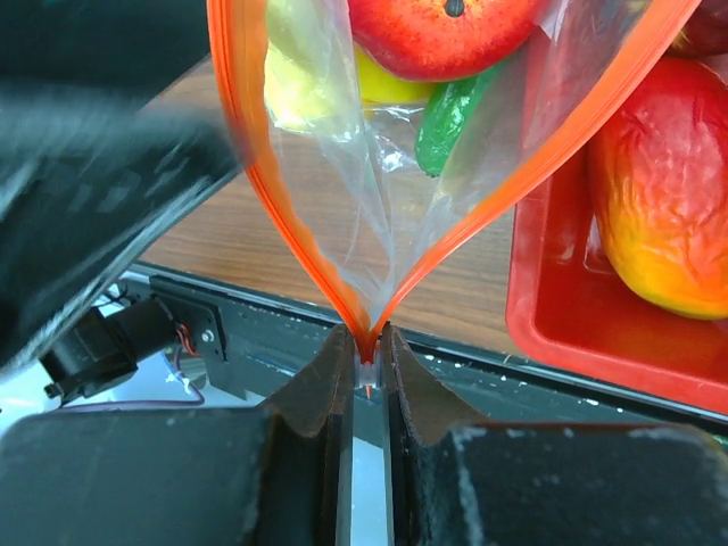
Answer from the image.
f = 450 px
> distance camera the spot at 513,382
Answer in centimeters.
about 31 cm
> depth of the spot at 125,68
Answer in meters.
about 0.13 m
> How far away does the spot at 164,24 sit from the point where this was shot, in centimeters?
about 12 cm
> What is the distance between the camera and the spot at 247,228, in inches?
about 16 in
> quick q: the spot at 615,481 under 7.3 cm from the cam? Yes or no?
yes
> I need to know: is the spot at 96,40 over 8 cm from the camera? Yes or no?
yes
